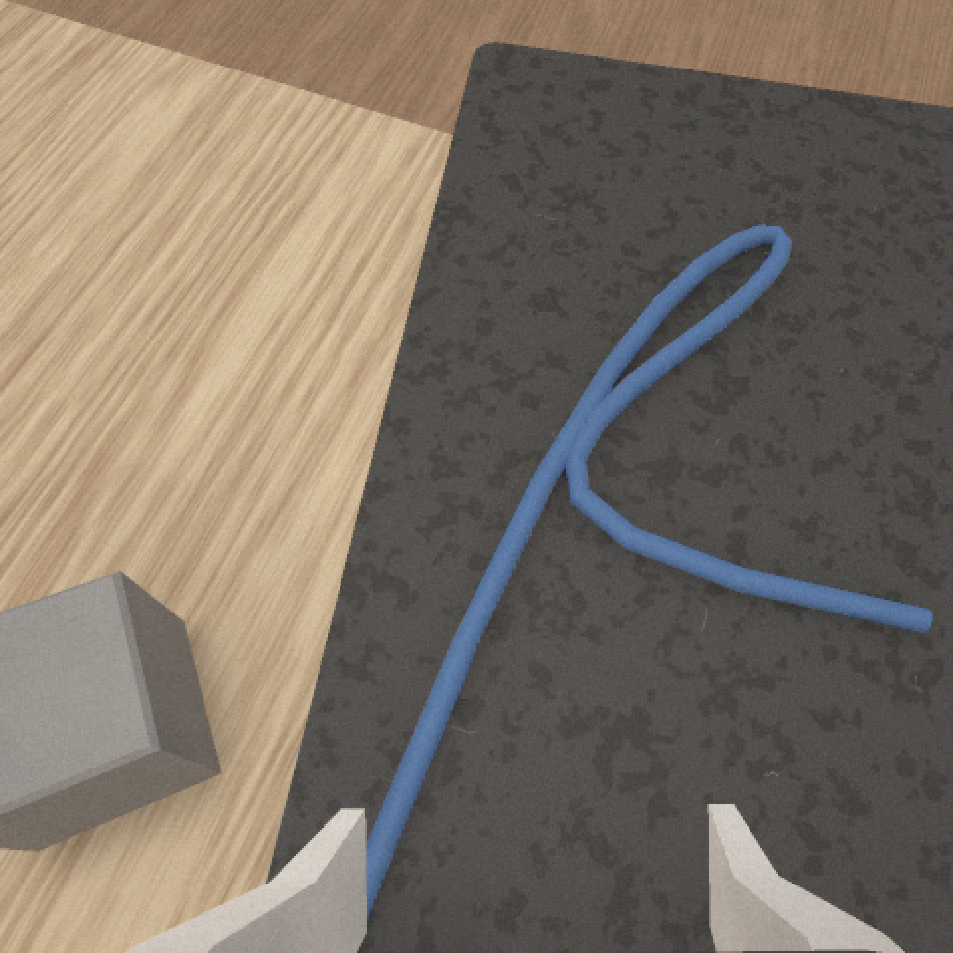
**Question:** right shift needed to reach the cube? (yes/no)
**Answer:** No.

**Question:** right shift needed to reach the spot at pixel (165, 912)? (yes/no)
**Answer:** No.

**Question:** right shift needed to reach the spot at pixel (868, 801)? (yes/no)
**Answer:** Yes.

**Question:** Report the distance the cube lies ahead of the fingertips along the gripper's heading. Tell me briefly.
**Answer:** 2.7 centimeters along the approach axis.

